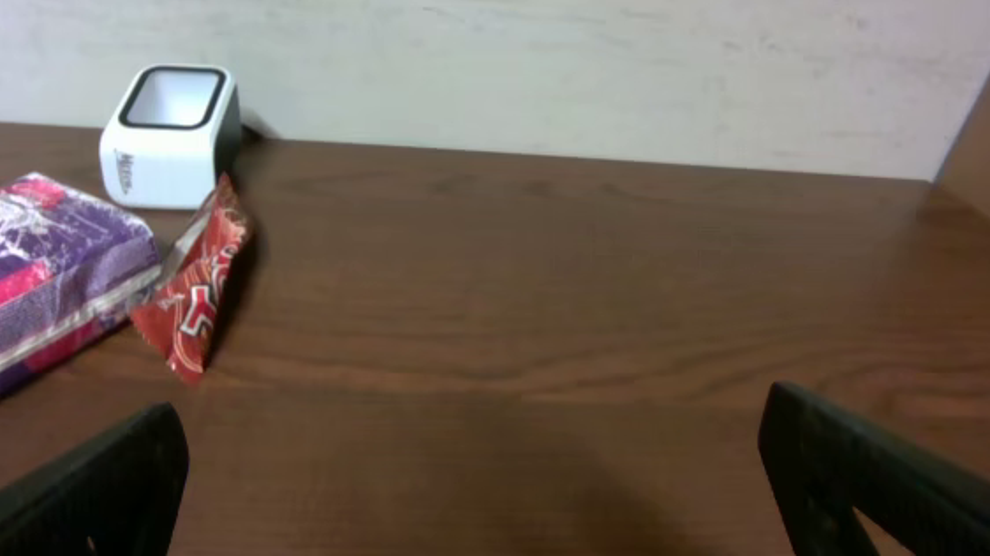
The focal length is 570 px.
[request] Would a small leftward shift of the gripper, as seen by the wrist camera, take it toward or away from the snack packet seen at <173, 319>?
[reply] toward
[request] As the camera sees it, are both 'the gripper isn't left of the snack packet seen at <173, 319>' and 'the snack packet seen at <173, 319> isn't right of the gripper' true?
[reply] yes
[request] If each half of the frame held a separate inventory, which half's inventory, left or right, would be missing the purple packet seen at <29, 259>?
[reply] right
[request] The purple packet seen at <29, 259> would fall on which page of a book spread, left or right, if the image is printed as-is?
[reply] left
